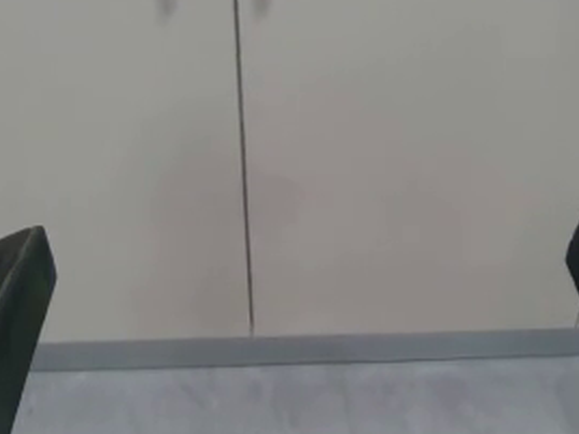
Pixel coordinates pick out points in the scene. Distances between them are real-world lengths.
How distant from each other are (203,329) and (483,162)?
1.304 feet

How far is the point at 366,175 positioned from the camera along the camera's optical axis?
764 mm

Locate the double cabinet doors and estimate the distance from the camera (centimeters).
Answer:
[231, 97], 69.7 centimeters

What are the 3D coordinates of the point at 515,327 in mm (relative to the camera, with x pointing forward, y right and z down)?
(934, 301, 148)

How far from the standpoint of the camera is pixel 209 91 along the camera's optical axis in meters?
0.691

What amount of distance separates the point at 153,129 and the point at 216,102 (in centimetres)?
7.0

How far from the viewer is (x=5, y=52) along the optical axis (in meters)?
0.650

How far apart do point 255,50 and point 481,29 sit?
21.0cm

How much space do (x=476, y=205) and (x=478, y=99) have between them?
13.3 centimetres

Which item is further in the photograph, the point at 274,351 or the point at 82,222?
the point at 274,351

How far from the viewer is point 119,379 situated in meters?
0.981

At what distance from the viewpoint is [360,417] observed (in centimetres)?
94.0

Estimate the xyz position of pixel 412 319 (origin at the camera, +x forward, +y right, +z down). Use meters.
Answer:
(0.909, 0.160, 0.133)

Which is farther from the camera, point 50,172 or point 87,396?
point 87,396

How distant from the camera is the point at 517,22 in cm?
67.0

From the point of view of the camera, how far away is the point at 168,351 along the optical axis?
984mm

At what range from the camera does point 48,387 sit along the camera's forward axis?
965 mm
